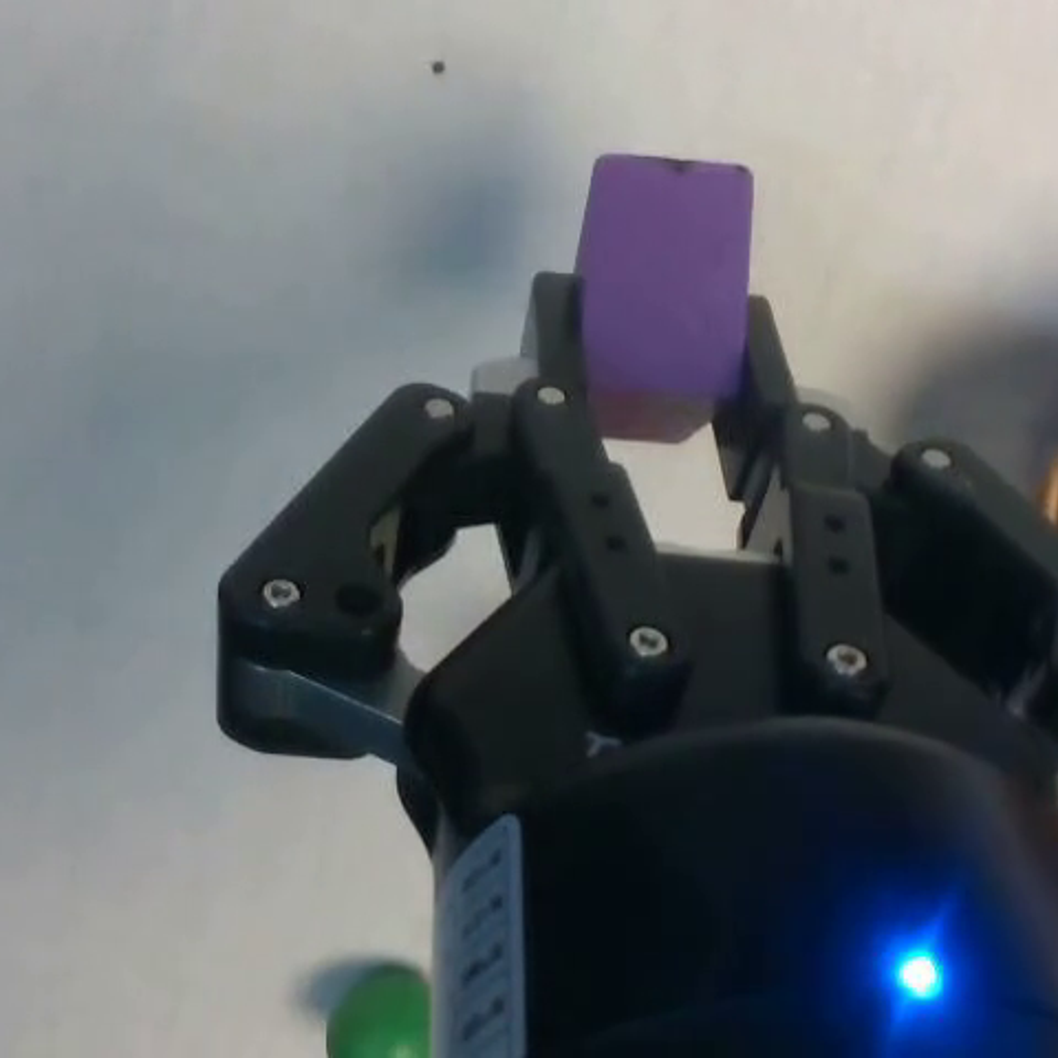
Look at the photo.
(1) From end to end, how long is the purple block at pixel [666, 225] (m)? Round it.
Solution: around 0.04 metres
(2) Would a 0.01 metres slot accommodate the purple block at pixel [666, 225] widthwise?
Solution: no
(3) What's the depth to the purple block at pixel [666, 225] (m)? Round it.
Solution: around 0.21 metres
